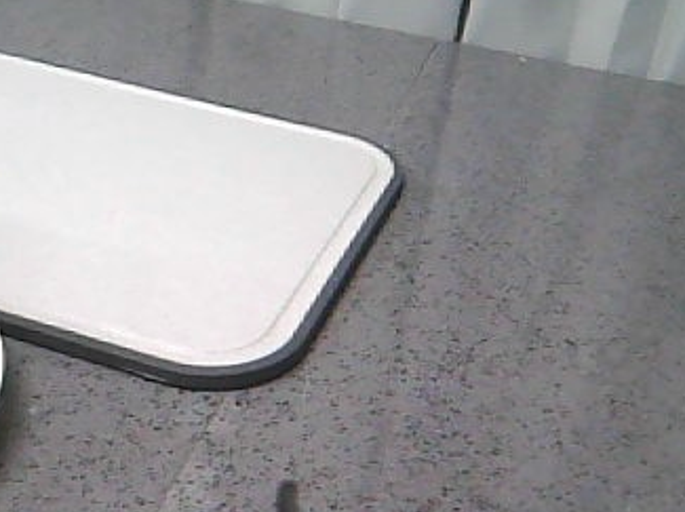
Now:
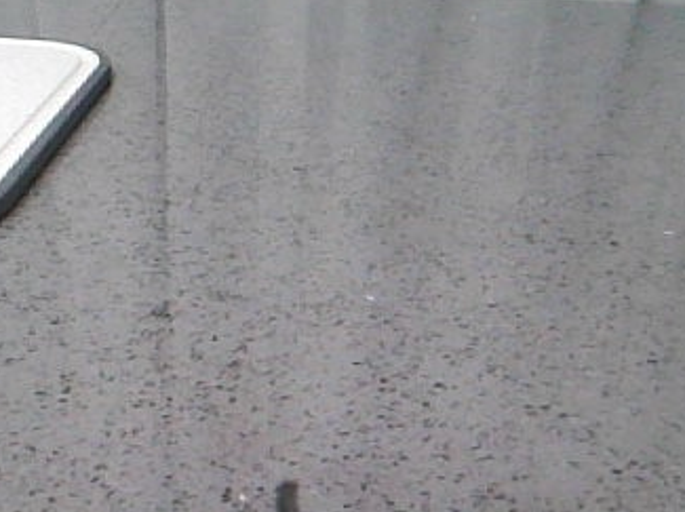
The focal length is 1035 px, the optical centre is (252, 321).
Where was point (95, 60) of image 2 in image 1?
[390, 168]
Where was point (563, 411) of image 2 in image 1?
out of view
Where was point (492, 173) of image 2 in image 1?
out of view
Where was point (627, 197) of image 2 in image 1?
out of view
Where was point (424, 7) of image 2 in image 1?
out of view
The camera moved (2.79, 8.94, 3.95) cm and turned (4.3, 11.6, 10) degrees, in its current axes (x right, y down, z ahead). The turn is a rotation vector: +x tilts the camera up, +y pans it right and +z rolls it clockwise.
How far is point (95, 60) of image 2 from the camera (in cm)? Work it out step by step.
In image 1: (390, 168)
Lens distortion: small
With the camera's turn undone = (390, 168) rotated by (-4.3, -11.6, -10) degrees = (159, 244)
Disparity in y = 244 − 60 = 184 px
Pixels from centre = 244 − 321 = -77 px
Depth = (focal length × move down − pixels from centre × move ahead) ÷ disparity = (1035 × 8.94 − (-77) × 3.95) ÷ 184 = (9252.9 − (-304.15)) ÷ 184 = 9557.05 ÷ 184 = 51.9 cm
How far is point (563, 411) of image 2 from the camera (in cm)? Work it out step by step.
In image 1: out of view, so can't triangulate
Depth by eye ≈ 27.5 cm
